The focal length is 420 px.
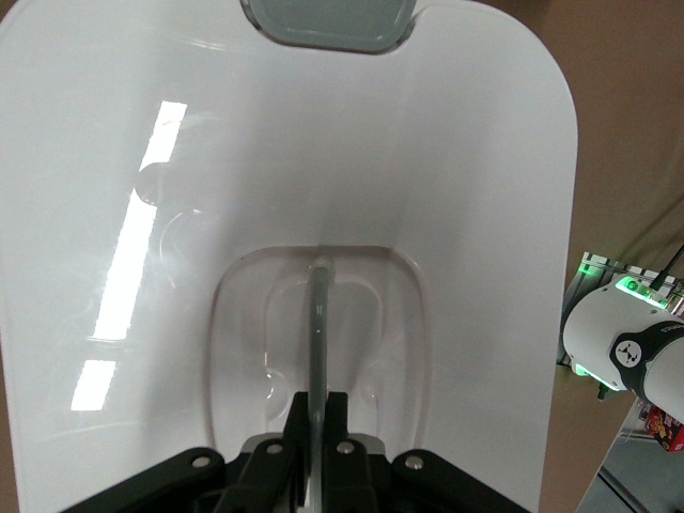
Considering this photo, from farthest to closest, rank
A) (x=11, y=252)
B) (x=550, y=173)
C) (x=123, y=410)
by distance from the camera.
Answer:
1. (x=550, y=173)
2. (x=123, y=410)
3. (x=11, y=252)

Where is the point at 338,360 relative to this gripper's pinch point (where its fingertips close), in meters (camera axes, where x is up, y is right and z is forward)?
(0.018, 0.007, 0.020)

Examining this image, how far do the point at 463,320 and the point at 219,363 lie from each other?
11.2 centimetres

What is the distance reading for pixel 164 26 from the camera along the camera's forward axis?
14.4 cm

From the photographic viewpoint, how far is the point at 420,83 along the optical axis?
0.561ft

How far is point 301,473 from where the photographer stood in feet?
0.41

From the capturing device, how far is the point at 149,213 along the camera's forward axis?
0.529ft

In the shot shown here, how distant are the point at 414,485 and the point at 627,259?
712 millimetres

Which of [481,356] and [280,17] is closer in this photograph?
[280,17]

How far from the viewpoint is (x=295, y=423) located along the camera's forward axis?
0.13m

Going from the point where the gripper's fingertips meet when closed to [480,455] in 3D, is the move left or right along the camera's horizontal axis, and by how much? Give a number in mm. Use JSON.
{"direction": "right", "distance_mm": 77}

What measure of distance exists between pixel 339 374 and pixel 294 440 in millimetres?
63

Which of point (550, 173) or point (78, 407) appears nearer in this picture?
point (78, 407)

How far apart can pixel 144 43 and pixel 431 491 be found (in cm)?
16.6

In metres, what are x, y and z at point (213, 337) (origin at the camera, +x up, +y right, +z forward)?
(-0.032, -0.055, 0.173)

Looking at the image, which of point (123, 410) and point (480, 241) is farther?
point (480, 241)

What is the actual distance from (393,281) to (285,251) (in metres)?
0.05

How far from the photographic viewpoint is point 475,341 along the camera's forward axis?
199 mm

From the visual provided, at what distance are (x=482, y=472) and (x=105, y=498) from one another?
0.17 meters

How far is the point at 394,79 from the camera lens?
169 mm

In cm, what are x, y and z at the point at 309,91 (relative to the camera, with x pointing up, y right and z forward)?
(6.7, -1.4, 16.4)

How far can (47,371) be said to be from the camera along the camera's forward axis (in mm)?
155

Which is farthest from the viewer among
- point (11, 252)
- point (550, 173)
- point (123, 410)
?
point (550, 173)

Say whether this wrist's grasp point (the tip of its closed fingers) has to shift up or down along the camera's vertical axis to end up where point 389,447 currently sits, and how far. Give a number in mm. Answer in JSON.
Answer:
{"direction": "down", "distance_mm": 27}

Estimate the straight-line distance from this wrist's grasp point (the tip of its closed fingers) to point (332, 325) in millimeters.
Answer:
38

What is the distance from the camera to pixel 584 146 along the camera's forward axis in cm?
57.8

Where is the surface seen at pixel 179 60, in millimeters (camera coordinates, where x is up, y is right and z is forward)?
(73, -60, 149)
